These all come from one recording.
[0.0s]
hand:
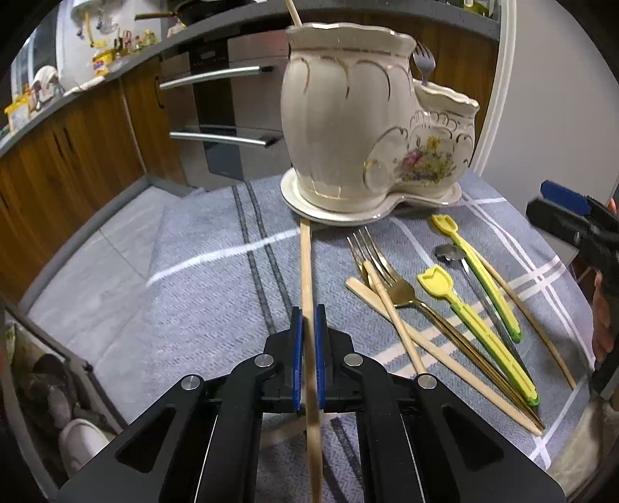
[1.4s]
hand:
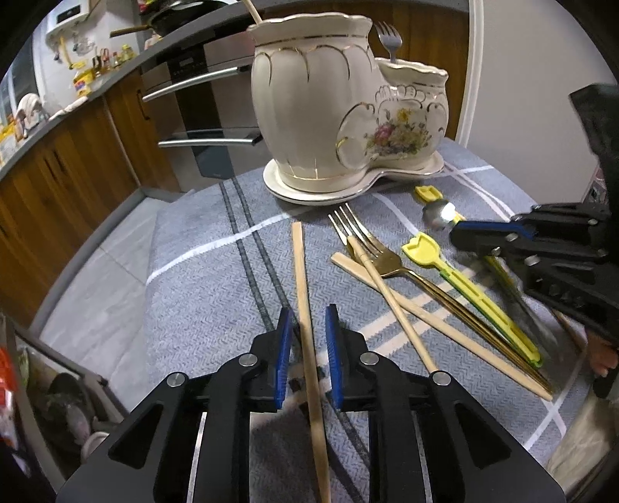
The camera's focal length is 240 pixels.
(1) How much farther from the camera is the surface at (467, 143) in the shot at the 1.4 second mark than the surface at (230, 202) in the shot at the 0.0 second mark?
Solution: 8.7 centimeters.
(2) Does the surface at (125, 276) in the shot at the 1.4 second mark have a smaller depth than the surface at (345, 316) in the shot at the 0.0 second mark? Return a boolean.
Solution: False
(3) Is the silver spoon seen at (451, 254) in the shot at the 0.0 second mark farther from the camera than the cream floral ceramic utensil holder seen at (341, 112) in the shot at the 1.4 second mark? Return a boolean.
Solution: True
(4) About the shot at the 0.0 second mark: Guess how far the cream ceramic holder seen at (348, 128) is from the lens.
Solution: 12.0 centimeters.
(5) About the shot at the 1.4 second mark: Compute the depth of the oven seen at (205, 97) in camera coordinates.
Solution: 55.6 centimeters.
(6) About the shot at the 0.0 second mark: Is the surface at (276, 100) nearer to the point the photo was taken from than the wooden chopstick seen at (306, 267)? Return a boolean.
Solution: False
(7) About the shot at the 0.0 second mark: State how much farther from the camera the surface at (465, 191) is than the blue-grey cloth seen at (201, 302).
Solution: 10.4 centimeters.
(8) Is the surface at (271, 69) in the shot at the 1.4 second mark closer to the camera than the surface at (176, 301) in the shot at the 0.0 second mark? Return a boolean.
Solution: True
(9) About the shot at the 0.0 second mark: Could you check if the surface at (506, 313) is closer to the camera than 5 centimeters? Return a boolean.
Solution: False
